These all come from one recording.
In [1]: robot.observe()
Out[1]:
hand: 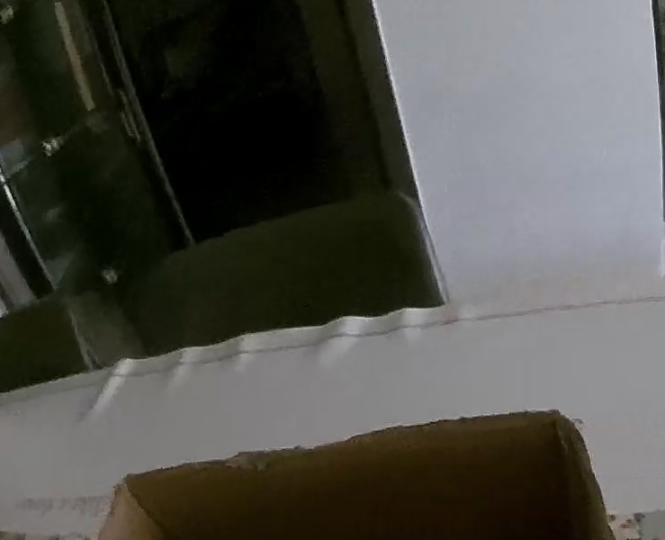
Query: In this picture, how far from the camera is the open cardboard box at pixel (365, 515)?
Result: 25 centimeters
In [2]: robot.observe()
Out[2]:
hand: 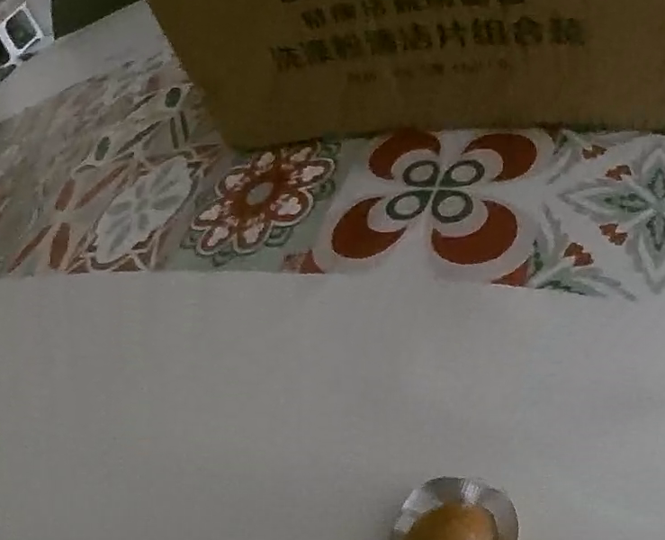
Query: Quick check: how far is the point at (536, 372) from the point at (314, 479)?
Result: 8 centimeters
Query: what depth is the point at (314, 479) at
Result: 16 centimeters
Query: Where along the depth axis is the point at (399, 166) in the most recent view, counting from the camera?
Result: 25 centimeters
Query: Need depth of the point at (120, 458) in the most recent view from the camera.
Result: 20 centimeters
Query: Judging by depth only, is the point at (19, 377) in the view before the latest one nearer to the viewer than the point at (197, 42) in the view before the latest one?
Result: yes
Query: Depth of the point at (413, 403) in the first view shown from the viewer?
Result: 47 centimeters
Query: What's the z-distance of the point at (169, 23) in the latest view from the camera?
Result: 24 centimeters
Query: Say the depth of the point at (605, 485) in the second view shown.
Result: 13 centimeters
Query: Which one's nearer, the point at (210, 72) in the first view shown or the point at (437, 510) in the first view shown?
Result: the point at (437, 510) in the first view shown
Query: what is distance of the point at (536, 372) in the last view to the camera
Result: 16 centimeters
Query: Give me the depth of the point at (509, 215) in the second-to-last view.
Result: 131 centimeters
